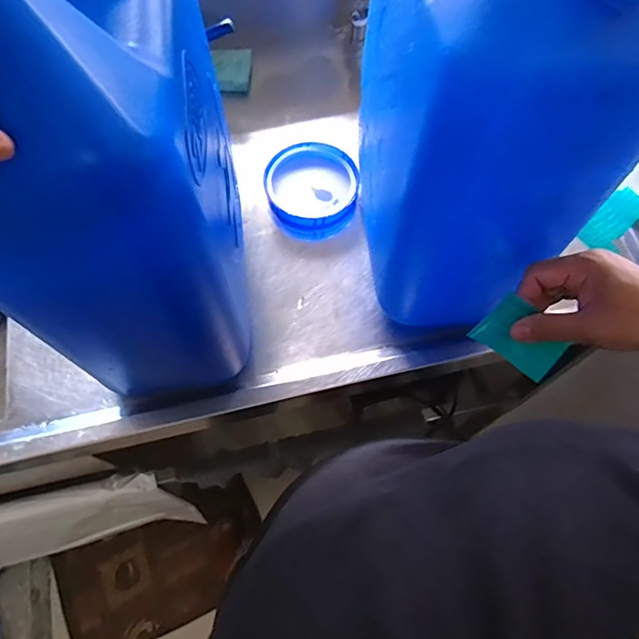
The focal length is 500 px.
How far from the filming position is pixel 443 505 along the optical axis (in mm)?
271

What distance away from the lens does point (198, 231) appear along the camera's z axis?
352mm

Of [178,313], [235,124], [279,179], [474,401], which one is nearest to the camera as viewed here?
[178,313]

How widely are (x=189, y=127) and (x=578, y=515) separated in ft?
0.98

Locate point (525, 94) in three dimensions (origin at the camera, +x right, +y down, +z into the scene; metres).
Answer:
(0.117, -0.128, 0.288)

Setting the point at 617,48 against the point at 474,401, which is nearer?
the point at 617,48

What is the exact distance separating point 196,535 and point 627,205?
1.19 metres

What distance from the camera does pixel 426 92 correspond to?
1.077ft

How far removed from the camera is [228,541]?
130.9cm

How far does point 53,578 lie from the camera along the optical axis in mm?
1264

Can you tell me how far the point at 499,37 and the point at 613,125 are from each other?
9.6 centimetres

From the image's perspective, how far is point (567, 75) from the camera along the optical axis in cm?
27.5

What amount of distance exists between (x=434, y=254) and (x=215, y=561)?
3.703ft

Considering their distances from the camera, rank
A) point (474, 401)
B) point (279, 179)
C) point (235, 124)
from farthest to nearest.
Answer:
point (474, 401) → point (235, 124) → point (279, 179)

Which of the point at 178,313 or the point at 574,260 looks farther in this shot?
the point at 178,313

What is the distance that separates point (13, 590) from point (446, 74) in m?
1.46

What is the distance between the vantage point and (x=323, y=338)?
23.46 inches

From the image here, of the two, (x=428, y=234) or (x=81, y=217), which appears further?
(x=428, y=234)

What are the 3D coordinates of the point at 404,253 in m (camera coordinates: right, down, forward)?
(0.080, -0.063, 0.479)

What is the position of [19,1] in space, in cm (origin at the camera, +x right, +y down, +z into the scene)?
(-12.8, -13.6, 21.5)

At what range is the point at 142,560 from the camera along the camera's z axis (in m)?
1.29

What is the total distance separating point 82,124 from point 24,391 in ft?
1.41

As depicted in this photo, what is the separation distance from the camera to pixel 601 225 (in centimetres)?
66.8
